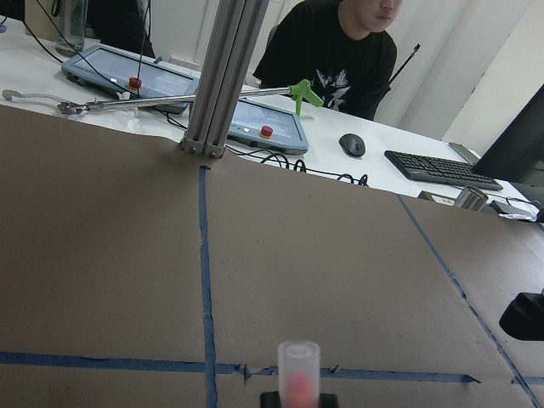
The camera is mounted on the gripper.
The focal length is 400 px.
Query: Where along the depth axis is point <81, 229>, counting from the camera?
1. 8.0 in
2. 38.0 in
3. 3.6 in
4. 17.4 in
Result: 4
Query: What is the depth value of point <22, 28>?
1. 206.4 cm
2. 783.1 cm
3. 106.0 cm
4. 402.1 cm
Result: 3
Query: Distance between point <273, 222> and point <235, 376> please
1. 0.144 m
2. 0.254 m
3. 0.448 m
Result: 2
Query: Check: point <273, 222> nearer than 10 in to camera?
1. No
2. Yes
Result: 1
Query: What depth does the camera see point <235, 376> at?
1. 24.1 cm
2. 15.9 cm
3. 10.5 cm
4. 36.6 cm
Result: 4
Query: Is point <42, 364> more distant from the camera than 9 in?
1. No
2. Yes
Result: 2
